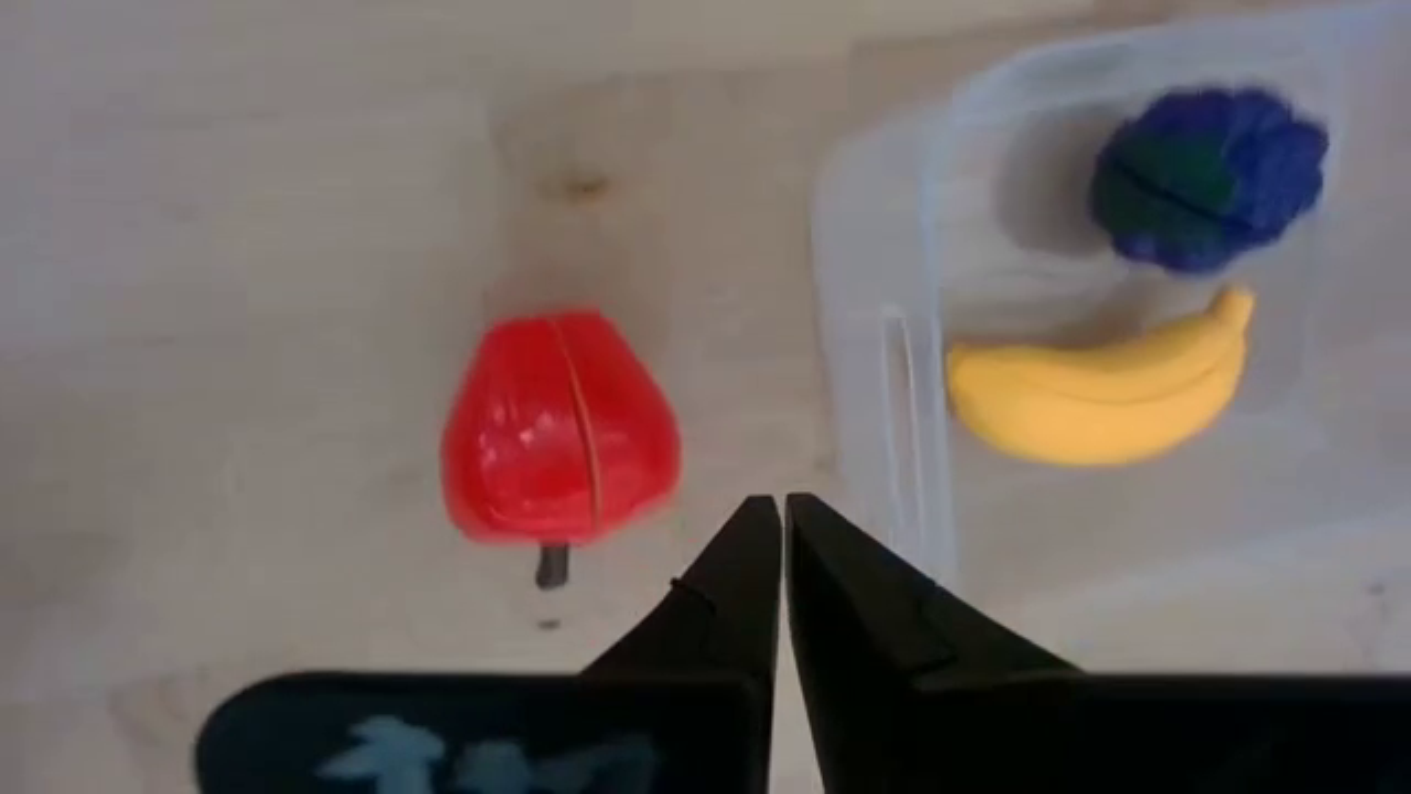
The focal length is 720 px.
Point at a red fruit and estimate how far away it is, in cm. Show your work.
Location: (554, 435)
Edges: (561, 312), (561, 545)
Span in the image = 545 − 312 = 233 px
Real span ≈ 5.4 cm
Depth = focal length × real span ÷ span in the image = 720 × 5.4 ÷ 233 = 16.7 cm
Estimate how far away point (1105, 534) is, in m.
0.259
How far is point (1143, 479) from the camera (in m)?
0.254
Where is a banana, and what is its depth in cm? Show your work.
Location: (1099, 391)
Edges: (959, 420), (1244, 361)
Span in the image = √((1244 − 959)² + (420 − 361)²) = 291 px
Real span ≈ 8.6 cm
Depth = focal length × real span ÷ span in the image = 720 × 8.6 ÷ 291 = 21.3 cm
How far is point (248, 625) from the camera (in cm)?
20.5
